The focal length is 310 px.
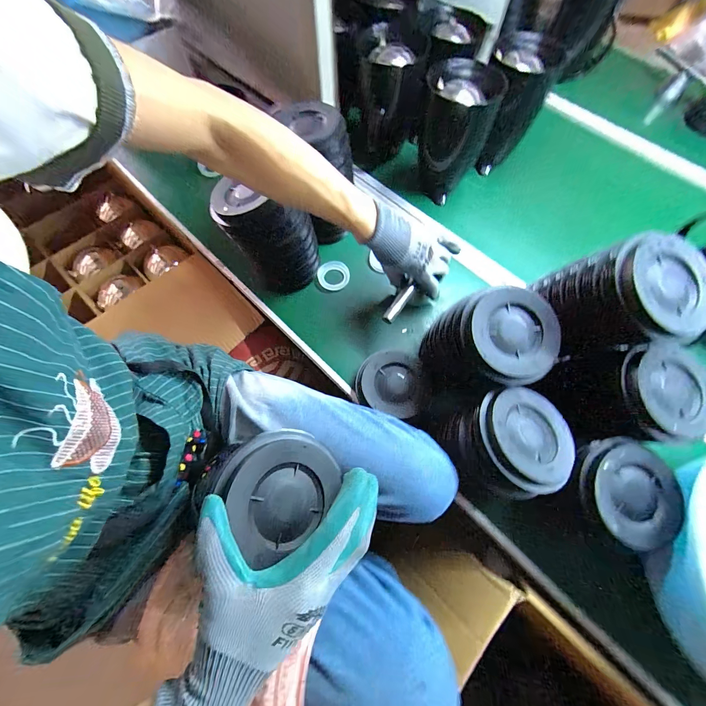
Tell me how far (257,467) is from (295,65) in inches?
30.92

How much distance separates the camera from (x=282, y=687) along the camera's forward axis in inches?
10.17

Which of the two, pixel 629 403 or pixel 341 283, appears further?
pixel 341 283

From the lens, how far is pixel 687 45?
1.176m

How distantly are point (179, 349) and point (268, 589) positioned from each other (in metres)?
0.350

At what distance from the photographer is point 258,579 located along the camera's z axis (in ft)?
0.733

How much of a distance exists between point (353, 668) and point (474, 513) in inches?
9.84

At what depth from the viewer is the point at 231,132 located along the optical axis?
280mm

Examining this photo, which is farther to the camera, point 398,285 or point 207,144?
point 398,285

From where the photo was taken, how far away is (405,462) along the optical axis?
0.349 meters

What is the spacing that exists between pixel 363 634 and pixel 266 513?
0.145 metres

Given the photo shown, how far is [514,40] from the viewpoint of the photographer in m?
0.590

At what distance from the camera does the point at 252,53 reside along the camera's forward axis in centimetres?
69.0

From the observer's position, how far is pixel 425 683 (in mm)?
258

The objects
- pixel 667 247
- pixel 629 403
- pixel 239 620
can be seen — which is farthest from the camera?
pixel 629 403

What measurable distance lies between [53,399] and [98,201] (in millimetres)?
748

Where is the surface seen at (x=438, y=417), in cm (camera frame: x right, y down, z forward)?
(12.3, 9.2, 44.6)

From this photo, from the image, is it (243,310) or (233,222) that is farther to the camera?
(243,310)

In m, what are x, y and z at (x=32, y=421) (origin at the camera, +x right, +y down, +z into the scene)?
(-0.212, 0.045, 0.205)

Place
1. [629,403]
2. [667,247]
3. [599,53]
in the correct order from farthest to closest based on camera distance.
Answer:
[599,53] > [629,403] > [667,247]

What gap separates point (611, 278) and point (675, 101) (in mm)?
858

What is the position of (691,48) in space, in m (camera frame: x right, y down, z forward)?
(1.278, -1.152, 1.175)

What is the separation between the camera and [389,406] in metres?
0.471
